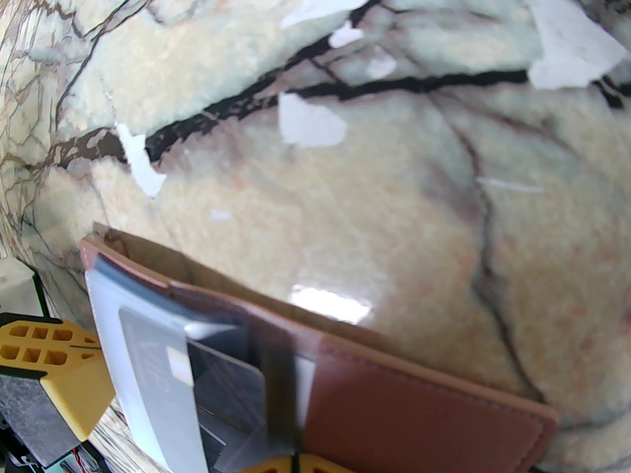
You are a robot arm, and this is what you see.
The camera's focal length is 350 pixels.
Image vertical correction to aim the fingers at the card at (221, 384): Up
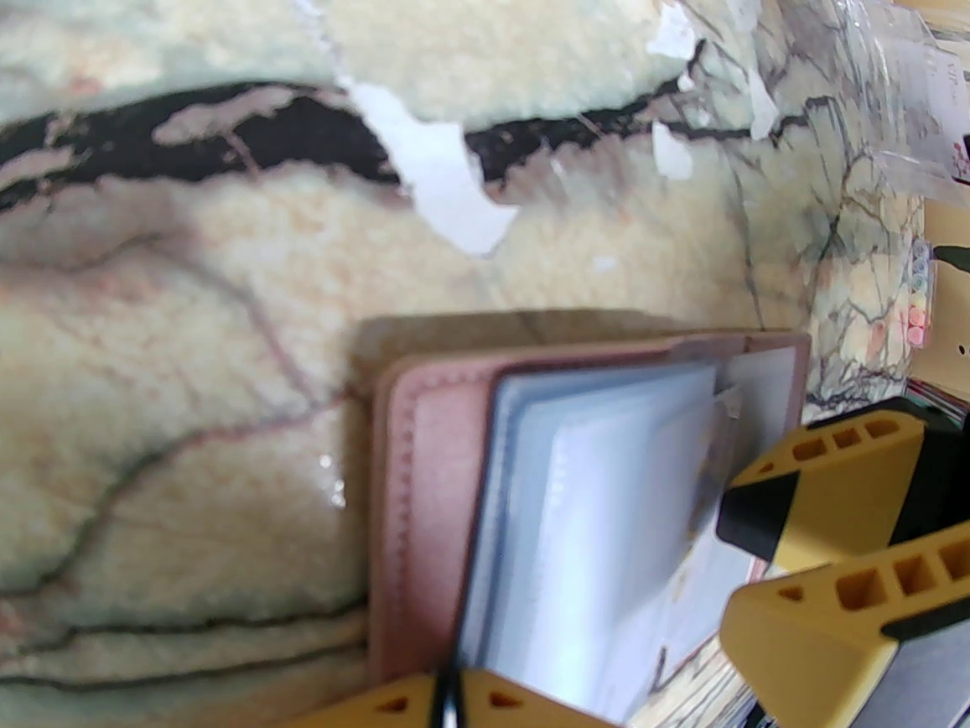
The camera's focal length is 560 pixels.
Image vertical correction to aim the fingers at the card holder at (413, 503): Up
